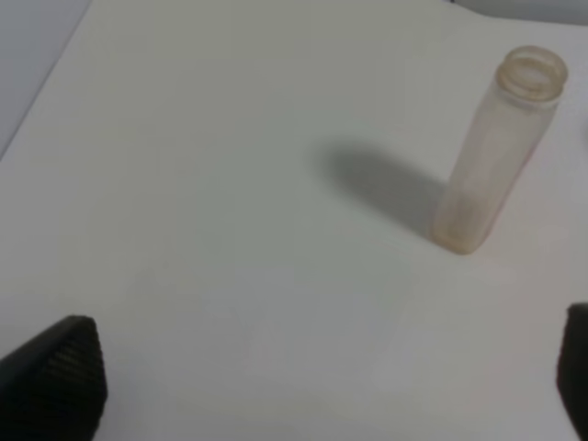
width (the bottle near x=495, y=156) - 4 centimetres.
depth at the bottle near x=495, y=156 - 32 centimetres.
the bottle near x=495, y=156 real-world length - 14 centimetres.
